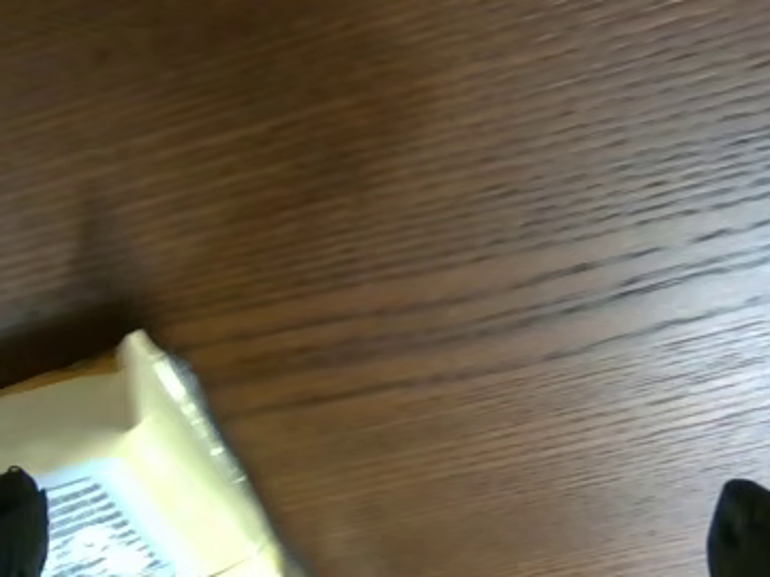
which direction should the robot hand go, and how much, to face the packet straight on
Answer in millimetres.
left 44, down 52
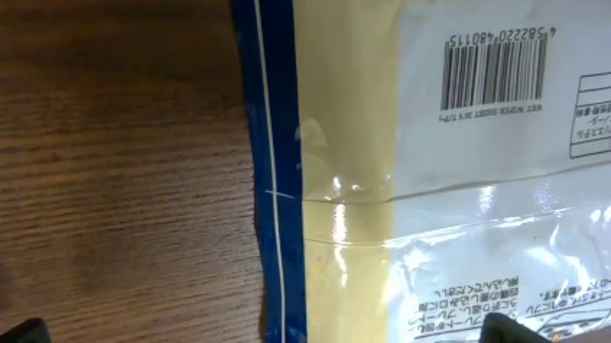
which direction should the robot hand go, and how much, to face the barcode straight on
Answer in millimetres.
right 50, up 48
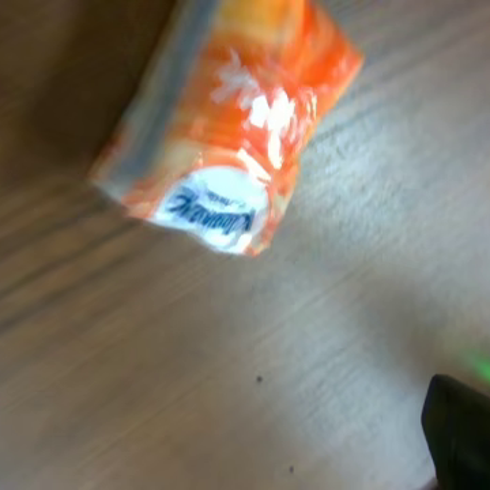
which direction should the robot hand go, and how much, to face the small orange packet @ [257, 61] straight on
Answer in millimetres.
right 13, up 65
